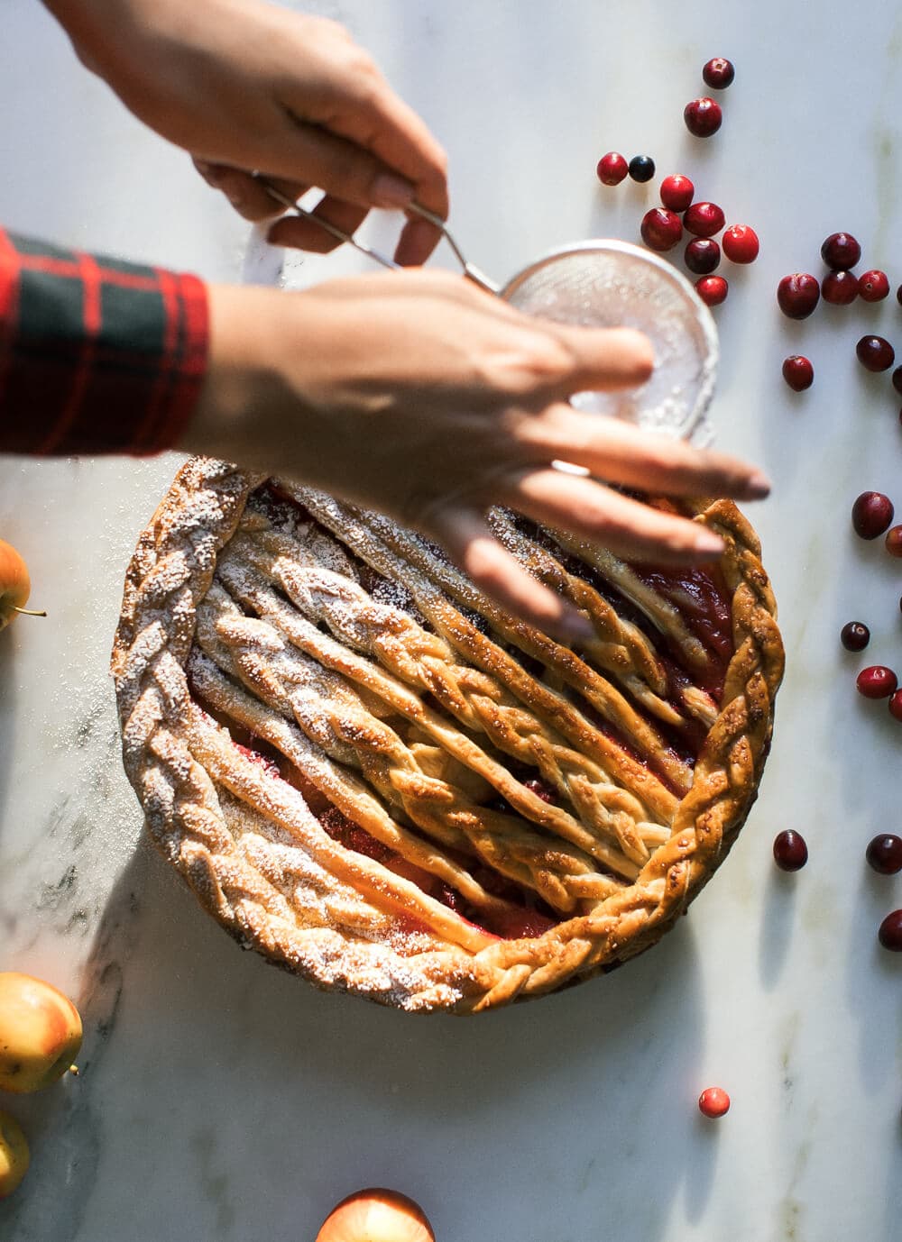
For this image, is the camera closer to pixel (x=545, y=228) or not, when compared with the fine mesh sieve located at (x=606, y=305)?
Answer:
no
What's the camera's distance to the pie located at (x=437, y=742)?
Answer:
about 72.5 centimeters
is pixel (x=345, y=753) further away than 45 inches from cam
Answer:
no
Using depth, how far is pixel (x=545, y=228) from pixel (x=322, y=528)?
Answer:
about 17.5 centimeters
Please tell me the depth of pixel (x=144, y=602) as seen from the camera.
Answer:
about 72.4 centimeters
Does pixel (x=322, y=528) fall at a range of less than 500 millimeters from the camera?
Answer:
no
